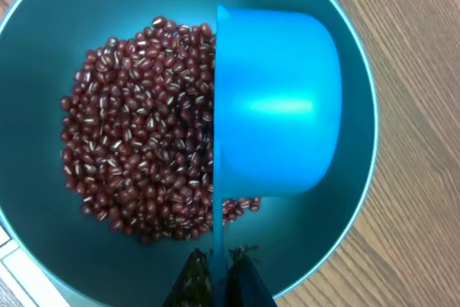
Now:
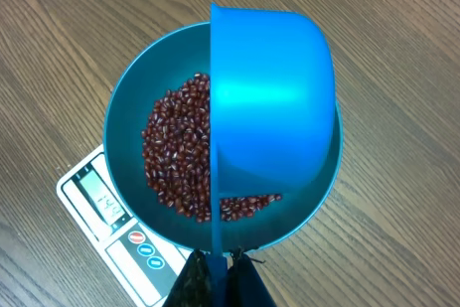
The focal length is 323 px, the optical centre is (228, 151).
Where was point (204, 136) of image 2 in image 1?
[161, 117]
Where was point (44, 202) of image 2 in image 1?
out of view
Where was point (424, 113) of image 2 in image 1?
[436, 106]
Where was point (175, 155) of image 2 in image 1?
[116, 145]
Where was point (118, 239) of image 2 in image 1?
[20, 250]
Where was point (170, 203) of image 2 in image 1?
[101, 214]
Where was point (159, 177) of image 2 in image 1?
[86, 174]
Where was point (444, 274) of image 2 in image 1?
[420, 292]
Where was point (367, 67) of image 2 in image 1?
[382, 36]
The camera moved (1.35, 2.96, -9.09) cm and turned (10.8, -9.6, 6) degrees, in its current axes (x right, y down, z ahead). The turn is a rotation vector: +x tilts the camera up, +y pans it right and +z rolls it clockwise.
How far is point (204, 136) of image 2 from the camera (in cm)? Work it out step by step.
Same point in image 1: (161, 117)
Lens distortion: small
With the camera's turn undone = (161, 117) rotated by (-10.8, 9.6, -6) degrees = (216, 182)
Shift in y = 182 − 136 = 46 px
Pixels from centre = 182 − 151 = 31 px
Depth = (focal length × move down − pixels from centre × move ahead) ÷ shift = (323 × 2.96 − 31 × (-9.09)) ÷ 46 = (956.08 − (-281.79)) ÷ 46 = 1237.87 ÷ 46 = 26.9 cm
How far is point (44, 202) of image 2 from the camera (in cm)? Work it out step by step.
Same point in image 1: out of view, so can't triangulate
Depth by eye ≈ 31.7 cm
